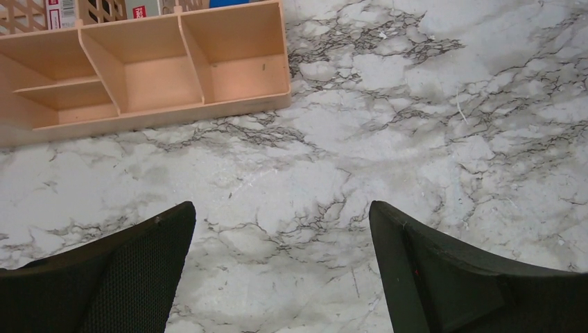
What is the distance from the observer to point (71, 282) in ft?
0.217

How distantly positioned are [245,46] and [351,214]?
0.666ft

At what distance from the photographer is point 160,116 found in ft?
0.959

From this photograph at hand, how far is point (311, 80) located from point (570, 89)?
0.285 meters

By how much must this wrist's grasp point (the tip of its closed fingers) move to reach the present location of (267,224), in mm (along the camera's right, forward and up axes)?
(-23, 163, -38)

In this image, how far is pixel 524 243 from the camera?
0.313 m

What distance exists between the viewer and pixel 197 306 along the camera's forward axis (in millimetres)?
304

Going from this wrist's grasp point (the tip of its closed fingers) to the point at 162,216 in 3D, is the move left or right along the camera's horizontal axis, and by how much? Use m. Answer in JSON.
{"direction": "left", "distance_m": 0.046}

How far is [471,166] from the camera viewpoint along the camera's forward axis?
0.319 meters

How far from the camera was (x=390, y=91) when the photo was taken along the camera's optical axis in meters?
0.326

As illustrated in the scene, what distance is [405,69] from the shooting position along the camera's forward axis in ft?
1.078

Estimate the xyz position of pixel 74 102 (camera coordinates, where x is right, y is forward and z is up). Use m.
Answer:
(-0.221, 0.296, 0.068)

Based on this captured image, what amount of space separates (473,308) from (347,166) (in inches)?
10.09

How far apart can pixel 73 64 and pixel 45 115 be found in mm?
58

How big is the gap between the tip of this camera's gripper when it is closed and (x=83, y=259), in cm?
8.7

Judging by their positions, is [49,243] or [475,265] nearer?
[475,265]

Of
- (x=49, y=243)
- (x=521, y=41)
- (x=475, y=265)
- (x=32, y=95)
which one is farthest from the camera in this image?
(x=521, y=41)

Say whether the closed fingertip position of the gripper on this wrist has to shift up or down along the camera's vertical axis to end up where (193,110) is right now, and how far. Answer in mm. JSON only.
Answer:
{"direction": "up", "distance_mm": 76}

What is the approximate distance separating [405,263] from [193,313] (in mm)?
270

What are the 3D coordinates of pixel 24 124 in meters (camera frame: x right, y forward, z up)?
(-0.245, 0.268, 0.041)

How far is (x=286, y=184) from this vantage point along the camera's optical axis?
1.038 feet

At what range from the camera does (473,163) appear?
1.049 ft

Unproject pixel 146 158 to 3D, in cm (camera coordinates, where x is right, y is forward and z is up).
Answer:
(-15.9, 31.7, 1.2)

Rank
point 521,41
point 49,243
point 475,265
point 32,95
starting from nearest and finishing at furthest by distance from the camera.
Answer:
point 475,265
point 32,95
point 49,243
point 521,41

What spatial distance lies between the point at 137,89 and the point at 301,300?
26.8 cm

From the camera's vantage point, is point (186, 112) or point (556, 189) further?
point (556, 189)

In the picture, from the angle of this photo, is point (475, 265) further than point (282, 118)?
No
